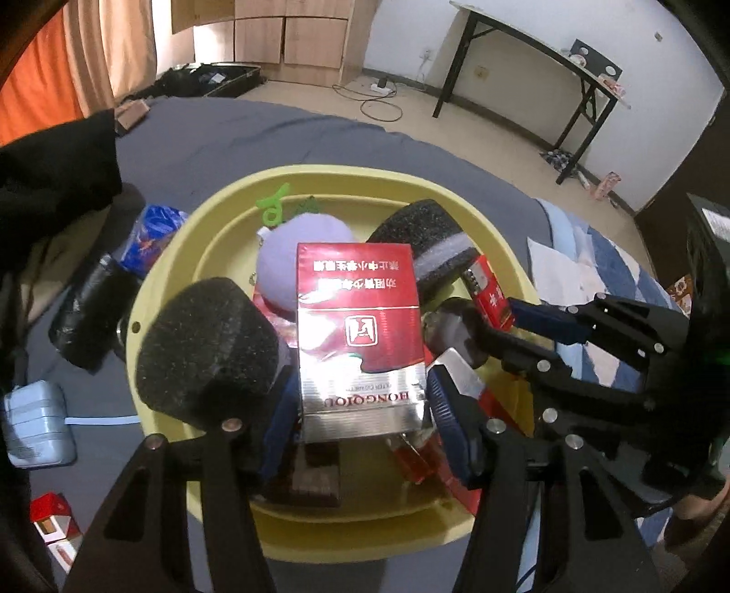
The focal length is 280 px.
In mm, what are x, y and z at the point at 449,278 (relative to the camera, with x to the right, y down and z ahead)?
(47, -12, 143)

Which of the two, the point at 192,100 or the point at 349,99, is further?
the point at 349,99

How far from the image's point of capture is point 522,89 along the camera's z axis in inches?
45.89

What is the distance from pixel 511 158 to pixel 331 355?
164.9 centimetres

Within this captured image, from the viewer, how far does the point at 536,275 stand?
0.250 metres

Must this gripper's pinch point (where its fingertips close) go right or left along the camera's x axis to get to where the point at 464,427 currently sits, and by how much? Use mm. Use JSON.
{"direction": "right", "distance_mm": 32}

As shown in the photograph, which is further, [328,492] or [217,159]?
[217,159]

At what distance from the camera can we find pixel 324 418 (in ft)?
0.323

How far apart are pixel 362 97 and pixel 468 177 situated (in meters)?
1.340

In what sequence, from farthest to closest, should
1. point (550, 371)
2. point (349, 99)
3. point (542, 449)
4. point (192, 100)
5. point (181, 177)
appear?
point (349, 99)
point (192, 100)
point (181, 177)
point (550, 371)
point (542, 449)

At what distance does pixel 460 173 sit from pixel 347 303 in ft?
0.892

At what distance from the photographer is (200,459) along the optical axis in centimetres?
6.3

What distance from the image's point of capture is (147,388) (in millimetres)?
78

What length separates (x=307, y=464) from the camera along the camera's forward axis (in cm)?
11.6

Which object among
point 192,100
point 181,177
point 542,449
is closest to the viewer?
point 542,449

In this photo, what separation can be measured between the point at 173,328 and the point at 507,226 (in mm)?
312

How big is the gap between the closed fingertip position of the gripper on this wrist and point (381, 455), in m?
0.060

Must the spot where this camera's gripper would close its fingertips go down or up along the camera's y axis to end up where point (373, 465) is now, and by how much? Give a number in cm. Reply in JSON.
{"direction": "down", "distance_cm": 6.1}

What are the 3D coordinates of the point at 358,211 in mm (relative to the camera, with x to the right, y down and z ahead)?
(-1, -70, 210)

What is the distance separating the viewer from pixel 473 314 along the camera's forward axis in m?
0.145

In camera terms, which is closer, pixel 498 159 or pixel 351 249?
pixel 351 249

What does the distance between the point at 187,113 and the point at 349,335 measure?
0.379 meters

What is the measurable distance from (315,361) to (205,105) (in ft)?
1.273

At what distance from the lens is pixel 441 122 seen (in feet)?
4.116

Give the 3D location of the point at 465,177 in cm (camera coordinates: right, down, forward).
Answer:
(12.7, -14.9, 29.5)

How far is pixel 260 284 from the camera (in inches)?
6.05

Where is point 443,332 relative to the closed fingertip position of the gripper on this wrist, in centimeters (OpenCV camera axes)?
(4.4, -1.9, 1.1)
